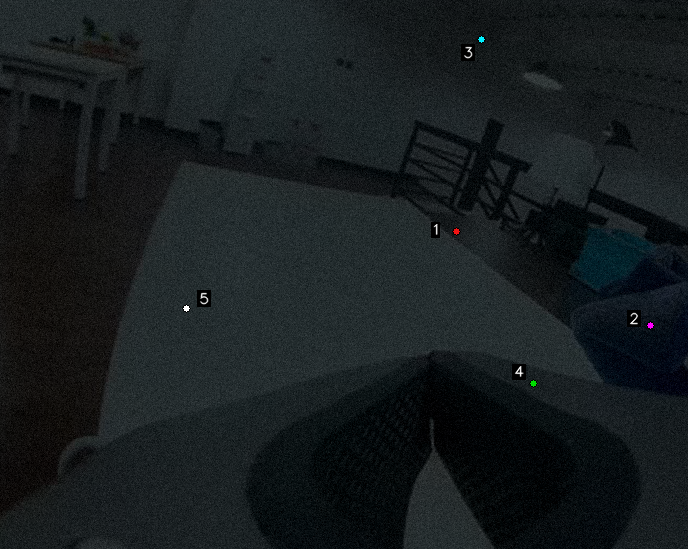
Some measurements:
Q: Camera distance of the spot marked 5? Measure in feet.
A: 1.1 feet
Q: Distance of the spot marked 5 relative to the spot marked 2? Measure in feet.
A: 1.2 feet
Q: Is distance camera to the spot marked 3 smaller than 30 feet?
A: yes
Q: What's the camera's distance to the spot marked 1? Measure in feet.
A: 2.6 feet
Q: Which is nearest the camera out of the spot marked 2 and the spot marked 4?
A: the spot marked 4
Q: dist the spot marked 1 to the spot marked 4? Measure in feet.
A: 2.5 feet
